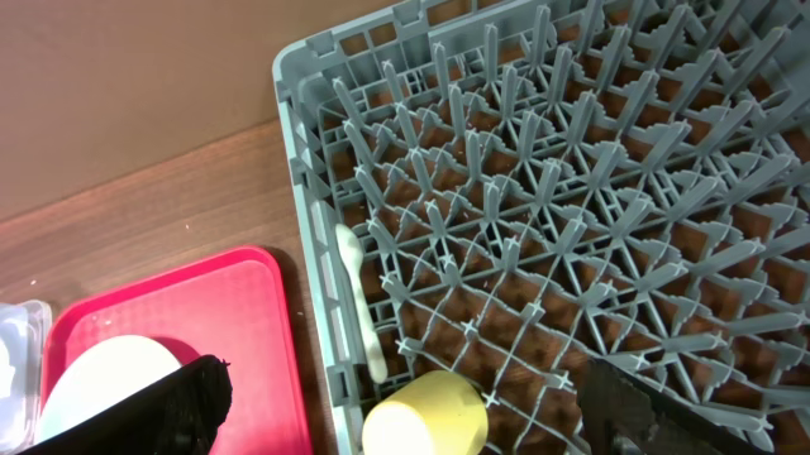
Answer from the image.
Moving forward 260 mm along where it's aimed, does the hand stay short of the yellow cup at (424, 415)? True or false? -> false
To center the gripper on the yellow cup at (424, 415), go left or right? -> right
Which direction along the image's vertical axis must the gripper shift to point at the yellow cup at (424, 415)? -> down
